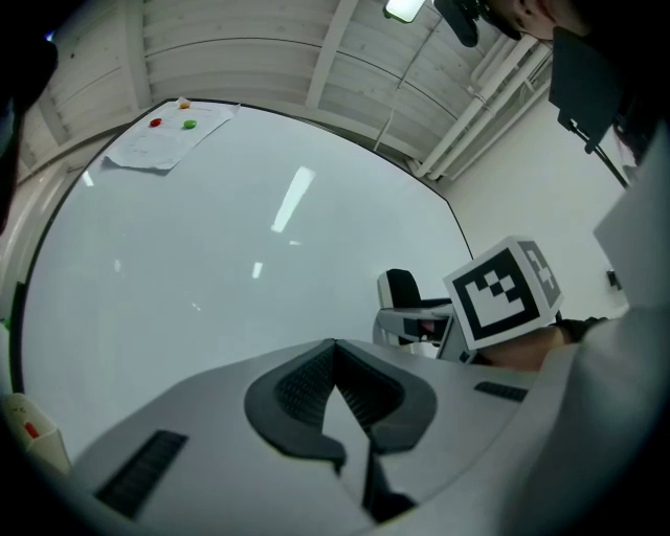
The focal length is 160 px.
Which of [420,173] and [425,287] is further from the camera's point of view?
[420,173]

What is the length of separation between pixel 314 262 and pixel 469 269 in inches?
6.91

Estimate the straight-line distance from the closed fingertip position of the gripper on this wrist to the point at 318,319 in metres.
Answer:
0.085

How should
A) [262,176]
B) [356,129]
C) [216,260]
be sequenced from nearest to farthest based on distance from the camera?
1. [216,260]
2. [262,176]
3. [356,129]

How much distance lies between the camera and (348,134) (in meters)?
1.336

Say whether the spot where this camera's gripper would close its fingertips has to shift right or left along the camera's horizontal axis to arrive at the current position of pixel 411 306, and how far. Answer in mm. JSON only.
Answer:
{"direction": "right", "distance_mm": 105}

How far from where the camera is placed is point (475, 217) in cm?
128.3

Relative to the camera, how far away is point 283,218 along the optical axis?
22.0 cm

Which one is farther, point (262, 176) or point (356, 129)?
point (356, 129)

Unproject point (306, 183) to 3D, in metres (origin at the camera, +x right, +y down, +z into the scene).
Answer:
(-0.053, -0.151, 0.268)

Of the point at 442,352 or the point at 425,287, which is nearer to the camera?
the point at 442,352

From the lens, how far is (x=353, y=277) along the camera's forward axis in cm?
23.6

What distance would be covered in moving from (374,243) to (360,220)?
52 mm

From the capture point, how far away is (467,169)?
134.1 centimetres

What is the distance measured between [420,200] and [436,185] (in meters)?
1.724

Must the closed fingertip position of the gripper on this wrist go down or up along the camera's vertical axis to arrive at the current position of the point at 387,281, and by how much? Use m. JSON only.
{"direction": "up", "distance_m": 0.031}

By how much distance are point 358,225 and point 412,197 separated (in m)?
0.318

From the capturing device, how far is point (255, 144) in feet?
0.827

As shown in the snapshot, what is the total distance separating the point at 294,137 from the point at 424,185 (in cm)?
56.3

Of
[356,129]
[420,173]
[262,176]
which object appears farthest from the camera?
[420,173]

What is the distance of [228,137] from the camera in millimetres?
230

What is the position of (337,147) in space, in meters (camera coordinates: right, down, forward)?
(0.006, -0.331, 0.379)

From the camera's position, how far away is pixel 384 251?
29.1 cm

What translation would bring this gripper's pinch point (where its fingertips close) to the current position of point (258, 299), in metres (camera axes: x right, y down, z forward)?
(-0.095, -0.015, 0.056)

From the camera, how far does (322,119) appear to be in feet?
3.487

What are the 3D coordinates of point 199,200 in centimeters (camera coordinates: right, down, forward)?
(-18.8, -9.1, 17.0)

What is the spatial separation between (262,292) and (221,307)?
0.048m
